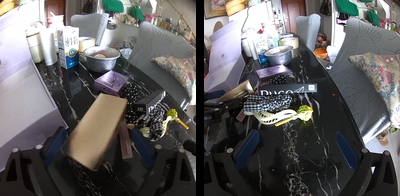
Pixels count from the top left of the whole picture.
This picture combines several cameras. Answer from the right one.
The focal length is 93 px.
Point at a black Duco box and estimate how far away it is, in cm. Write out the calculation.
Position in the image: (287, 90)
Opposite edges: (258, 90), (317, 87)
Size in the image = sqrt((317 - 258)^2 + (90 - 87)^2) = 59 px
Real size ≈ 11.9 cm
Depth = focal length * real size / size in the image = 93 * 11.9 / 59 = 18.8 cm
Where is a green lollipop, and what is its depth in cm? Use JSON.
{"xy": [304, 112], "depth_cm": 15.1}
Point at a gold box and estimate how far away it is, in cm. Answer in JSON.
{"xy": [239, 90], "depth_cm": 18.1}
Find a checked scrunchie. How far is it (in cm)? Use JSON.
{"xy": [269, 102], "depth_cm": 16.4}
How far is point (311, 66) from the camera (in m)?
0.285
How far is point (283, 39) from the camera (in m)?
0.418
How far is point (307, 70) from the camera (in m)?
0.271
